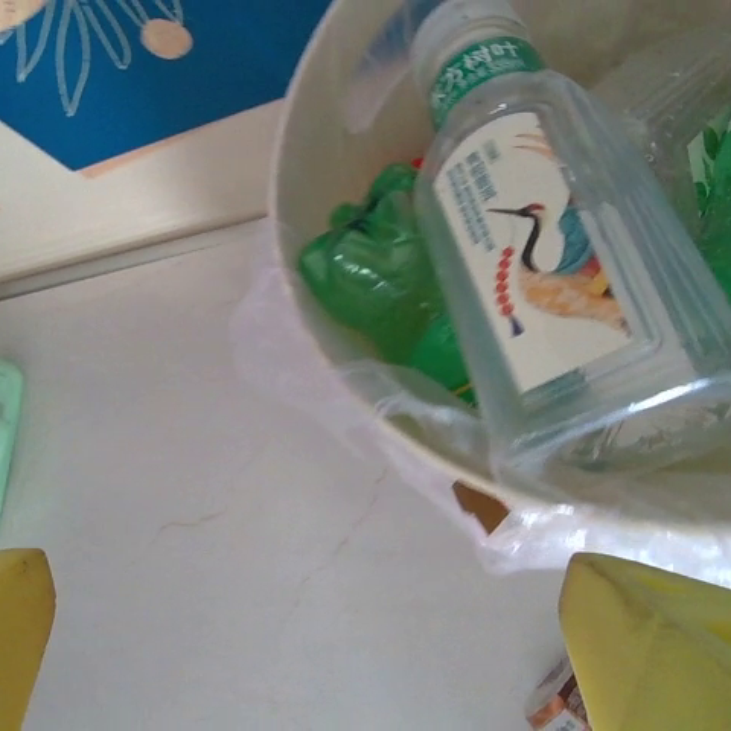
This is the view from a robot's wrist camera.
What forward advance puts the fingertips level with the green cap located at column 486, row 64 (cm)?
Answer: About 14.2 cm.
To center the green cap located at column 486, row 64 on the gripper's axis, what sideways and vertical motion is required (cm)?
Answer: The gripper should go 5.6 cm to the right and 7.3 cm up.
